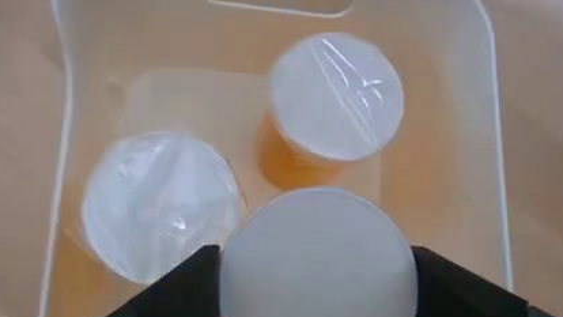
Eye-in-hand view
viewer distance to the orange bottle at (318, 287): 10 cm
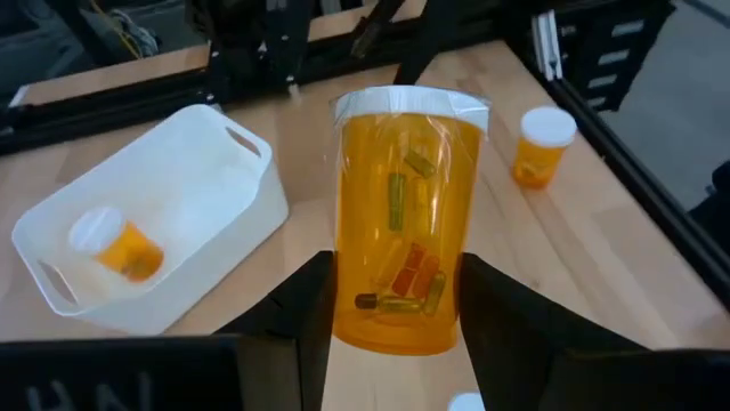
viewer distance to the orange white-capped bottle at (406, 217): 9 cm
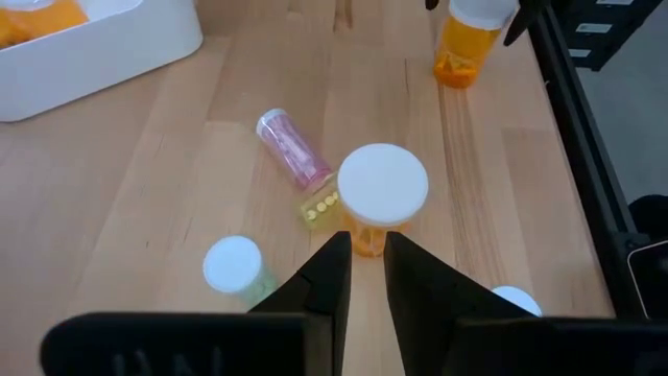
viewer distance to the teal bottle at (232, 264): 15 cm
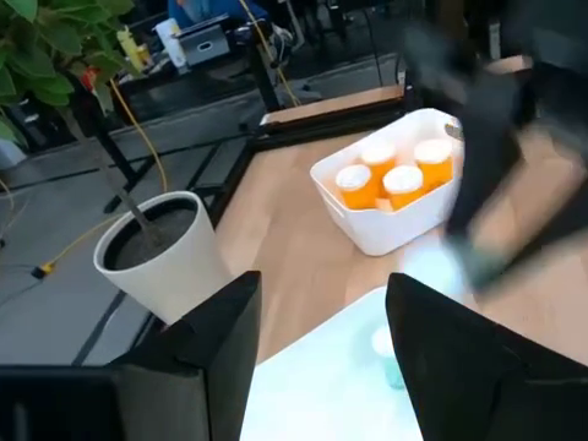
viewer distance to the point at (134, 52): 232 cm
